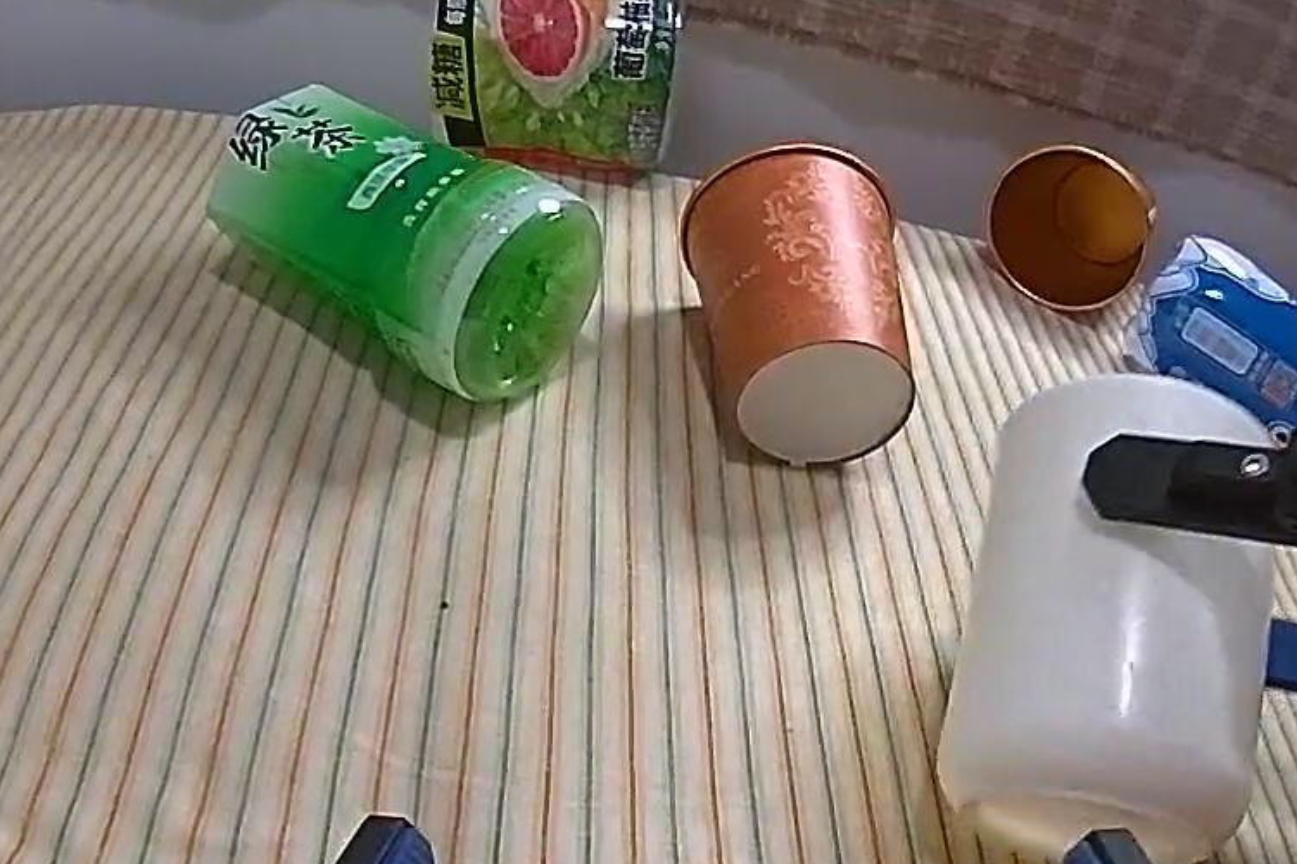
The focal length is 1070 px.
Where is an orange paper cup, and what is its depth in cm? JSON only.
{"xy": [795, 225], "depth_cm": 29.7}
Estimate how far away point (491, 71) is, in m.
0.36
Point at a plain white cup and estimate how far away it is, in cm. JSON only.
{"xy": [1111, 662], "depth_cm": 18.6}
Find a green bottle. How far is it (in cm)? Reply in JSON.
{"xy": [468, 265], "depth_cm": 25.4}
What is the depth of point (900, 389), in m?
0.29
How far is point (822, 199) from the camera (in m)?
0.30
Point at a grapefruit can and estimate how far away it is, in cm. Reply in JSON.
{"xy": [555, 69], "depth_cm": 36.3}
